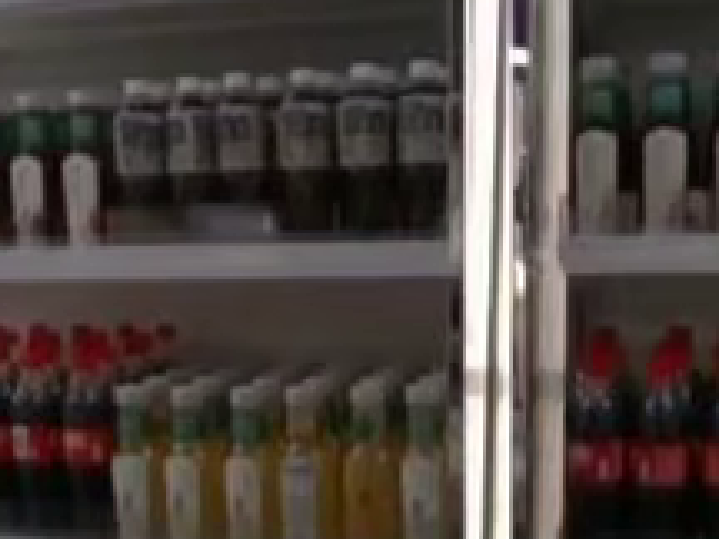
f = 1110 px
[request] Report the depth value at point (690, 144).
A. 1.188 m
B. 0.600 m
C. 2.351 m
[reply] A
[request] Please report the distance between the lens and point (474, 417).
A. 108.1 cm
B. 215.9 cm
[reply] A
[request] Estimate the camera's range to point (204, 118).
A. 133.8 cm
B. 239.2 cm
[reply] A
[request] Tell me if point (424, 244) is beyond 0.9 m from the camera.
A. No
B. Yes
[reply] B
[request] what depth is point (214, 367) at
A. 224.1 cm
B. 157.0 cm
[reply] B
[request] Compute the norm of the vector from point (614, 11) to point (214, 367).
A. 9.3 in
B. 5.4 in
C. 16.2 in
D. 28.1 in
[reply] D
